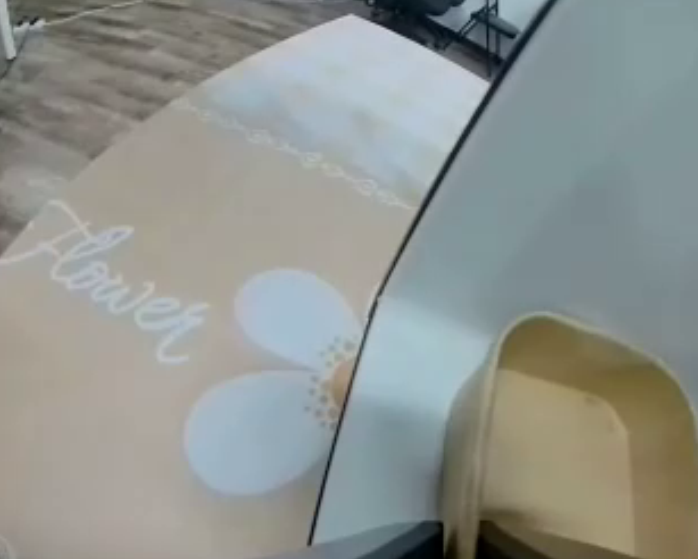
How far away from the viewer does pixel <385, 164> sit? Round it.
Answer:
12in.
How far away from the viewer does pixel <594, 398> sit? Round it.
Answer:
5in.
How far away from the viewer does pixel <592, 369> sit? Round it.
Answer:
5in.
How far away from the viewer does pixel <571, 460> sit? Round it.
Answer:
4in.
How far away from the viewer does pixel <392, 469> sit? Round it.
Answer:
5in.
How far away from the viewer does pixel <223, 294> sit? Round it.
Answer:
8in.
